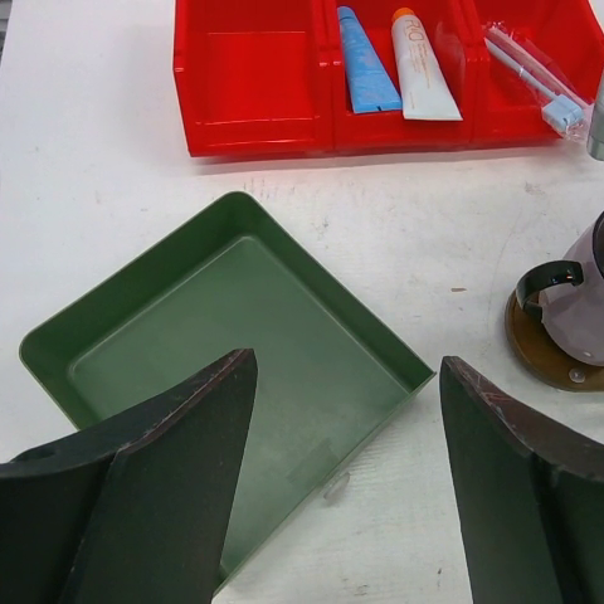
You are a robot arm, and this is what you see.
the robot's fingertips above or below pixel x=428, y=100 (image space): below
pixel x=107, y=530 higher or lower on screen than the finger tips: lower
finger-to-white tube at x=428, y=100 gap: 33 cm
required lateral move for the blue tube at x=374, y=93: right
